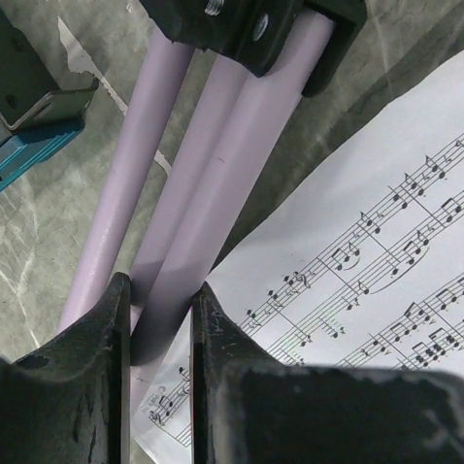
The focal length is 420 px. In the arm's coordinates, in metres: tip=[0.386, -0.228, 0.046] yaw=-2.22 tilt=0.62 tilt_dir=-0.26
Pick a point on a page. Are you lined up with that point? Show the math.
Page: pixel (417, 266)
Spot straight below the gripper: (169, 284)
Gap right in the picture ≈ 0.087 m
Gap up in the picture ≈ 0.004 m
Picture right, in the arm's axes = (cos(yaw), sin(yaw)) = (cos(-2.22), sin(-2.22)) = (-0.605, -0.797)
Picture up, in the arm's axes = (-sin(yaw), cos(yaw)) = (0.797, -0.605)
Move = gap right × picture right + gap up × picture up = 0.087 × (-0.605, -0.797) + 0.004 × (0.797, -0.605) = (-0.049, -0.072) m
New position = tip + move = (0.386, -0.228) + (-0.049, -0.072) = (0.337, -0.300) m
Length of the move = √((-0.049)² + (-0.072)²) = 0.087 m
Lined up (within 0.02 m)? 0.087 ≥ 0.02, so no
